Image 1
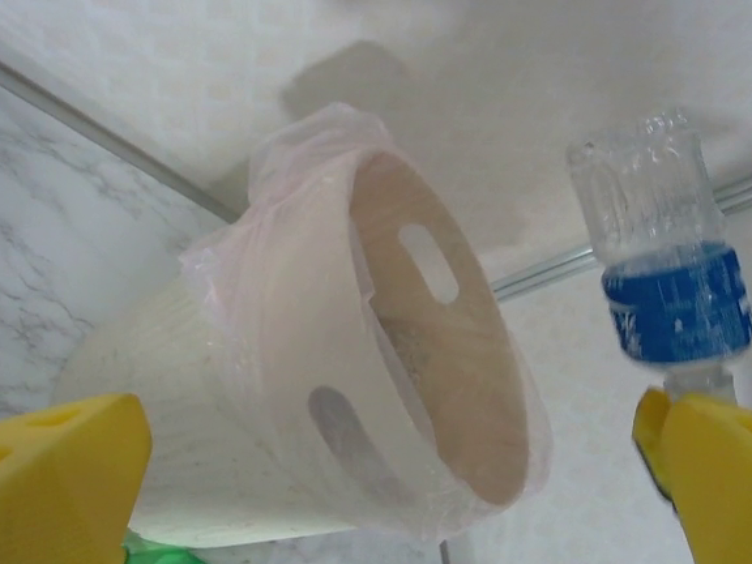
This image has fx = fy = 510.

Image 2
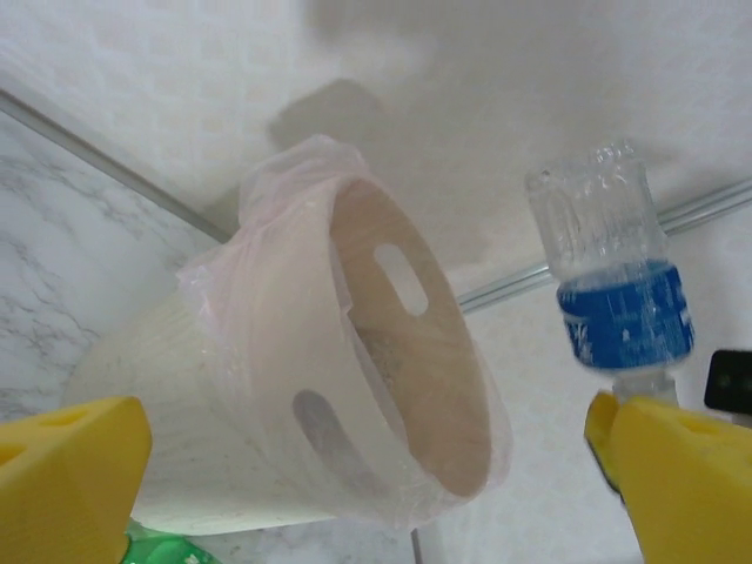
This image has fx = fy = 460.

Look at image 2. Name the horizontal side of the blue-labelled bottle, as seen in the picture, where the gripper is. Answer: Left.
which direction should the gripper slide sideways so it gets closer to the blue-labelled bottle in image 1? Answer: Right.
